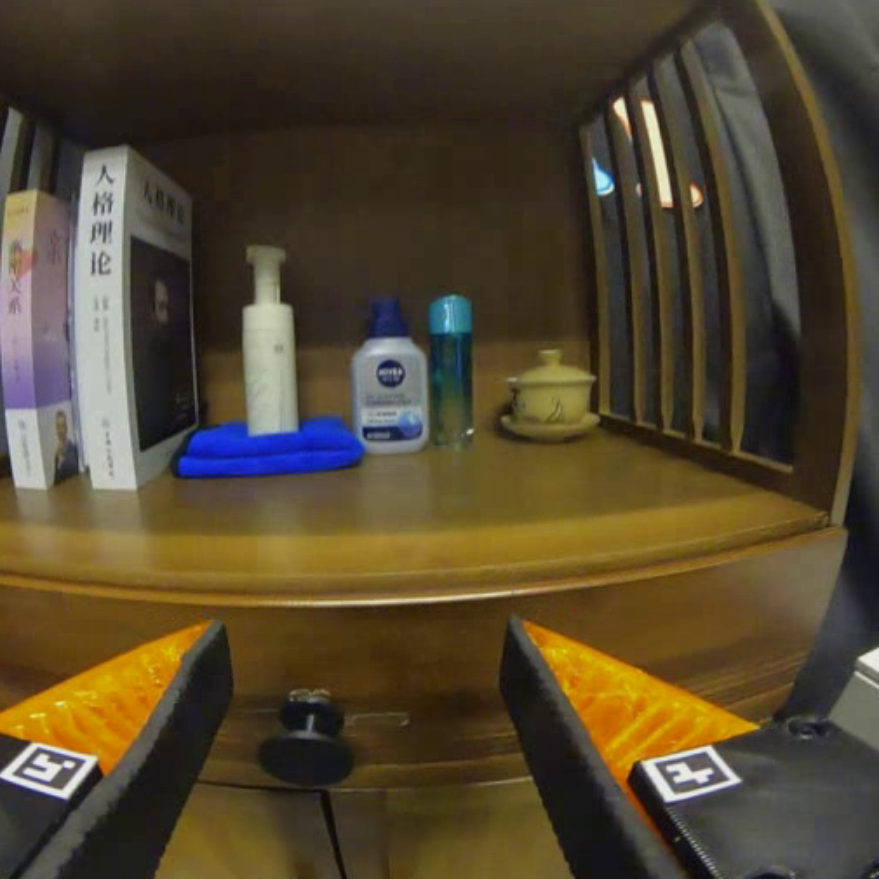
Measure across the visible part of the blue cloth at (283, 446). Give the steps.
Physical size: about 12.9 cm
Edges: (182, 455), (359, 440)
Apparent size = sqrt((359 - 182)^2 + (455 - 440)^2) = 178 px
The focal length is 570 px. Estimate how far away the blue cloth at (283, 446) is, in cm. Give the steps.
Depth = focal length * physical size / apparent size = 570 * 12.9 / 178 = 41.3 cm
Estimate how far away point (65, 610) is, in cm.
20.9
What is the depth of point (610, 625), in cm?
21.3
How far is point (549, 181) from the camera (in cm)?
54.9
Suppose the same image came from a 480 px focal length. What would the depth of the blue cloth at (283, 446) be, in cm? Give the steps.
Depth = focal length * physical size / apparent size = 480 * 12.9 / 178 = 34.8 cm
